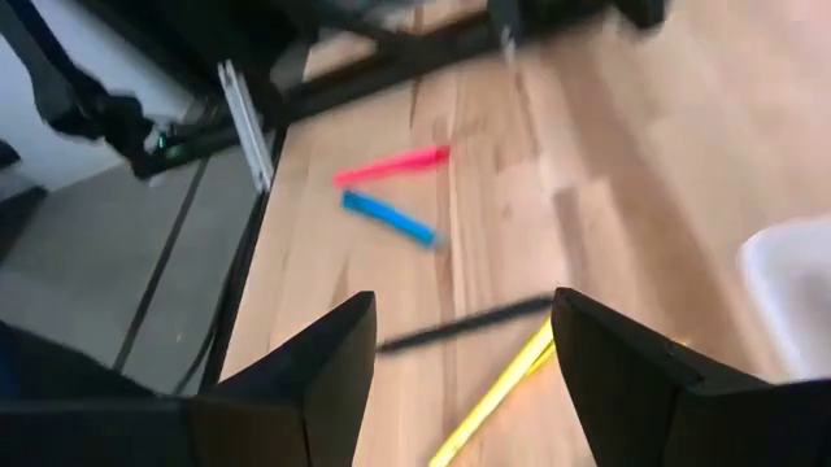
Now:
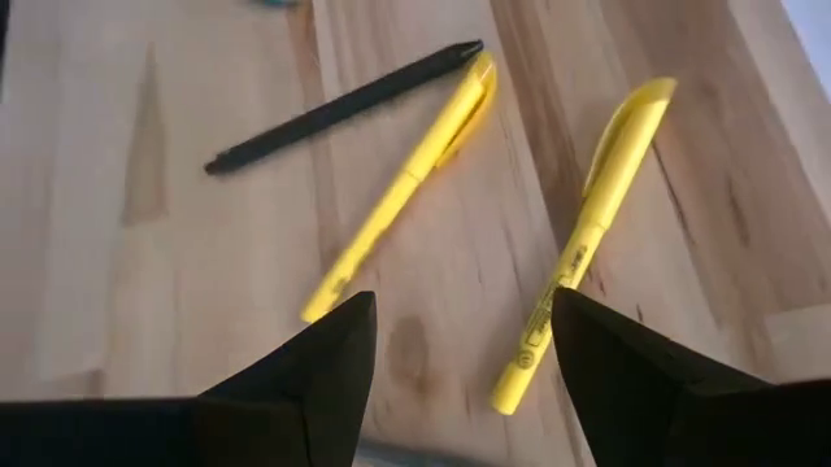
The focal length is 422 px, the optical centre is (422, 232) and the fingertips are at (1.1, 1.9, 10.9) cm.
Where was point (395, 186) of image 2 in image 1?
[498, 383]
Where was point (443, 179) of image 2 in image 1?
[530, 384]
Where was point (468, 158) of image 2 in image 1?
[548, 372]
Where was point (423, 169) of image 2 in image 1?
[517, 375]
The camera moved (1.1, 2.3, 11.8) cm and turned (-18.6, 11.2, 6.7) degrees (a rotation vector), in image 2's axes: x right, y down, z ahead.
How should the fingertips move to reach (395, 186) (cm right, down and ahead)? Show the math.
Match in image 1: (498, 383)
Lens distortion: too large to triangulate
Depth by eye ≈ 17.6 cm
Right of the camera = (x - centre x) × depth / focal length = (395 - 422) × 17.6 / 422 = -1.1 cm
Down from the camera = (y - centre y) × depth / focal length = (186 - 232) × 17.6 / 422 = -1.9 cm
Offset = (right, down, depth) - fingertips = (-1.1, -1.9, 17.6) - (1.1, 1.9, 10.9) = (-2.2, -3.8, 6.7) cm
Between the fingers? no
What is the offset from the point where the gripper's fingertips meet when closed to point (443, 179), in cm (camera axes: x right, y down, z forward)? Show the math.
Match in image 1: (530, 384)
Lens distortion: small
Without the rotation = (530, 384) rotated by (18.6, -11.2, -6.7) degrees = (449, 231)
Parallax in y = 231 - 179 = 52 px
Pixels from centre = 231 - 232 = -1 px
Depth = (focal length × move down - pixels from centre × move ahead) / parallax = (422 × 2.3 - (-1) × 11.8) / 52 = (970.6 - (-11.8)) / 52 = 982.4 / 52 = 18.9 cm
Right of the camera = (x - centre x) × depth / focal length = (443 - 422) × 18.9 / 422 = 0.9 cm
Down from the camera = (y - centre y) × depth / focal length = (179 - 232) × 18.9 / 422 = -2.4 cm
Offset = (right, down, depth) - fingertips = (0.9, -2.4, 18.9) - (1.1, 1.9, 10.9) = (-0.2, -4.3, 8.0) cm
Between the fingers? no
